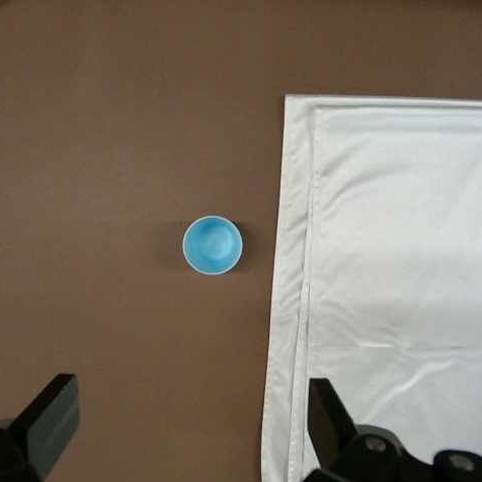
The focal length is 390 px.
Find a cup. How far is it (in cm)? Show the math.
Position in the image: (213, 245)
Edge pixels: (212, 216), (212, 274)
Span in pixels = 274 − 216 = 58 px
Actual span ≈ 8.4 cm
Depth = focal length × actual span ÷ span in pixels = 390 × 8.4 ÷ 58 = 56.5 cm
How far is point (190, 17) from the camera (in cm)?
57.0
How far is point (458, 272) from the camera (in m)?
0.572
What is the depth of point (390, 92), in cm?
56.3
